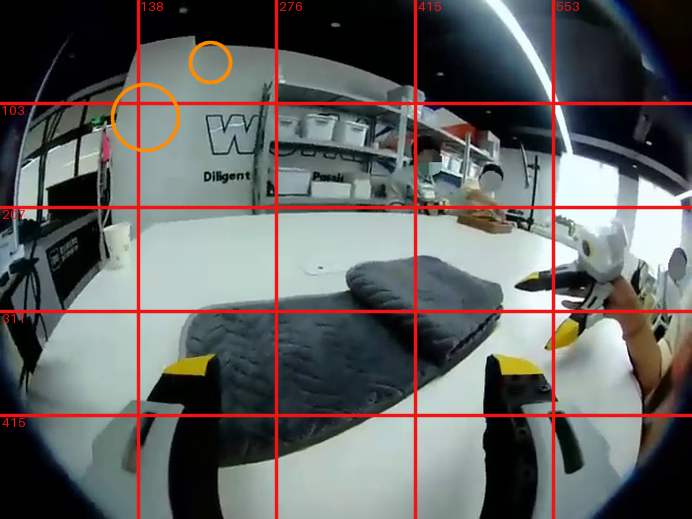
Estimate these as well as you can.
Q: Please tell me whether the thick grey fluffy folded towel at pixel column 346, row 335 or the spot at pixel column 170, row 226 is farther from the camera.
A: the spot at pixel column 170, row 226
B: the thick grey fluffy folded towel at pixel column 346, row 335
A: A
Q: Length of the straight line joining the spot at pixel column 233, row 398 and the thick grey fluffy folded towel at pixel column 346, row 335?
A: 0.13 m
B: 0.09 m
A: A
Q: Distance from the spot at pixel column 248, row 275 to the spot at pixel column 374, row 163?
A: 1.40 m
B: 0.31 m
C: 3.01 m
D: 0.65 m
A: C
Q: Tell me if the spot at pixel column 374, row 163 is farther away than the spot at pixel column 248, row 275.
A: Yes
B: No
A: A
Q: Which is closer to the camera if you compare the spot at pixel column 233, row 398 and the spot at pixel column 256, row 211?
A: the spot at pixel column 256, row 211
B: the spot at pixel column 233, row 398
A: B
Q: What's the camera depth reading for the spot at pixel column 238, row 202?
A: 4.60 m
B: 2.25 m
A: B
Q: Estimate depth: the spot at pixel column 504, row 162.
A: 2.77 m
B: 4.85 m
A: B
